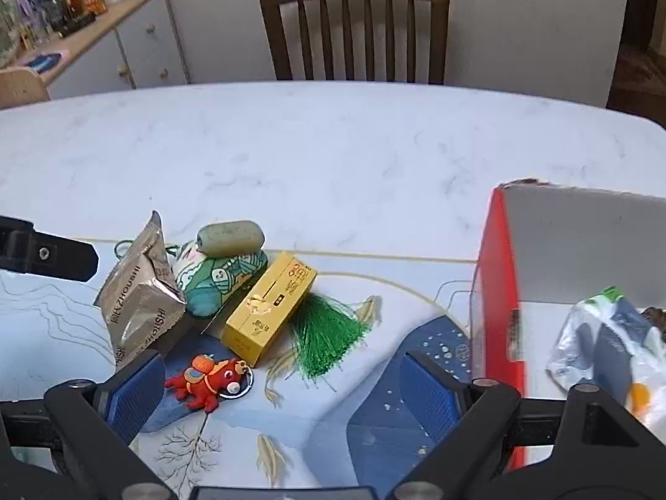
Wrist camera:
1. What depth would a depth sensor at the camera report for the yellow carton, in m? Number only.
0.310
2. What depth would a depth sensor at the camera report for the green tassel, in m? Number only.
0.327
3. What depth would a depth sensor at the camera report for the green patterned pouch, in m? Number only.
0.330
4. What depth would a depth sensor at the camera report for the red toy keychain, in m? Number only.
0.302
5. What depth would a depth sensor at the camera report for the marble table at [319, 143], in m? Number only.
0.491
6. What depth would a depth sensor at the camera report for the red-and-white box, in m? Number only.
0.243
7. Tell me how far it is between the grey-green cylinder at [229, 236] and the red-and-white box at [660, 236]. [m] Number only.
0.315
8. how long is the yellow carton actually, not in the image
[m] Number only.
0.078
